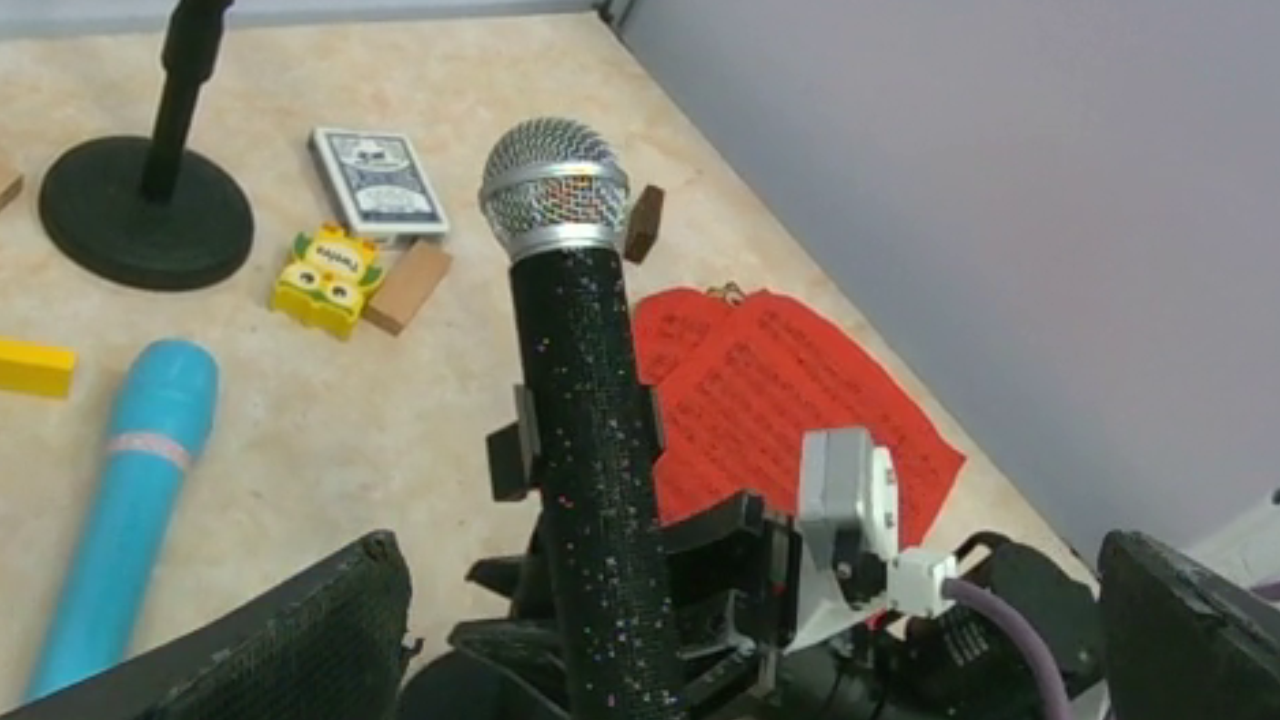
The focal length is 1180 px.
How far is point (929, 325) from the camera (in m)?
1.009
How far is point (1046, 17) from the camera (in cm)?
87.4
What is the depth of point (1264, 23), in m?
0.784
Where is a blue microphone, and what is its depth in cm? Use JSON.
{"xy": [167, 399], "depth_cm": 55.5}
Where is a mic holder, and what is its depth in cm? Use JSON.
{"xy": [143, 208], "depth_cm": 65.0}
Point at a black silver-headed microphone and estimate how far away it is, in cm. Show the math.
Pixel: (552, 195)
Edge pixels: (536, 476), (654, 455)
Size in the image = √((654 − 536)² + (476 − 455)²) = 120 px
True size ≈ 4.0 cm
Distance from the camera = focal length × true size / size in the image = 1180 × 4.0 / 120 = 39.3 cm
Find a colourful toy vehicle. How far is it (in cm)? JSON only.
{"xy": [328, 282], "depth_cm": 68.1}
